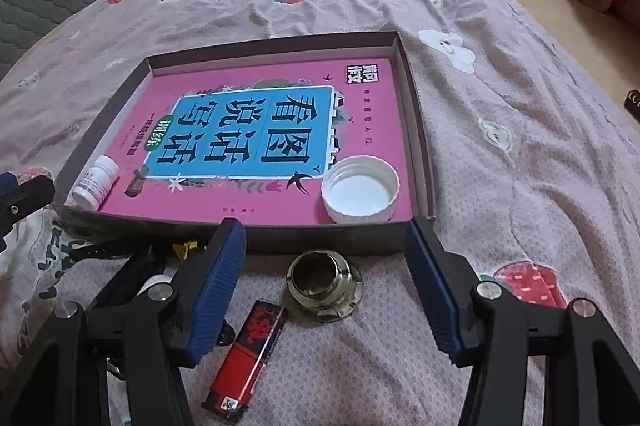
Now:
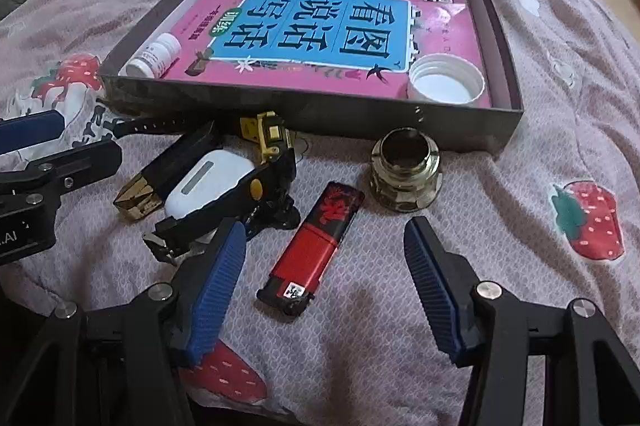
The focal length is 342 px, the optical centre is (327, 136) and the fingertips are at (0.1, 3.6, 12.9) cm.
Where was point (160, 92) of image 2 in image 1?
[105, 218]
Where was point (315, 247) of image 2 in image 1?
[245, 364]
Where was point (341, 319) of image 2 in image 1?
[275, 422]
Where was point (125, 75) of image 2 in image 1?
[71, 204]
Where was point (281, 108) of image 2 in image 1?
[204, 237]
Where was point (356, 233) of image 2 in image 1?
[283, 346]
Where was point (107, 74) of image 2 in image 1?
[57, 202]
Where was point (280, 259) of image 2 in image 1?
[217, 375]
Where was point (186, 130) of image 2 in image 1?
[132, 252]
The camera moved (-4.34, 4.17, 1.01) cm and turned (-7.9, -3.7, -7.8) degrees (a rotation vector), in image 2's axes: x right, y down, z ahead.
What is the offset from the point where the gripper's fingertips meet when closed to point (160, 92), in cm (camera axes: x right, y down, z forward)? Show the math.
Same point in image 1: (105, 218)
Lens distortion: too large to triangulate
Depth ≈ 21.3 cm
Right of the camera ≈ -11.5 cm
Down from the camera ≈ -3.0 cm
Offset = (right, down, depth) - fingertips = (-11.5, -3.0, 21.3) - (0.1, 3.6, 12.9) = (-11.6, -6.6, 8.4) cm
Between the fingers? no
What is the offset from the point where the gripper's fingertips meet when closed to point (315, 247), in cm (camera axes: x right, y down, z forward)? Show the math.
Same point in image 1: (245, 364)
Lens distortion: too large to triangulate
Depth ≈ 15.9 cm
Right of the camera = (x - centre x) · depth / focal length = (315 - 327) · 15.9 / 342 = -0.6 cm
Down from the camera = (y - centre y) · depth / focal length = (247 - 136) · 15.9 / 342 = 5.2 cm
Offset = (right, down, depth) - fingertips = (-0.6, 5.2, 15.9) - (0.1, 3.6, 12.9) = (-0.7, 1.6, 3.0) cm
Between the fingers? no
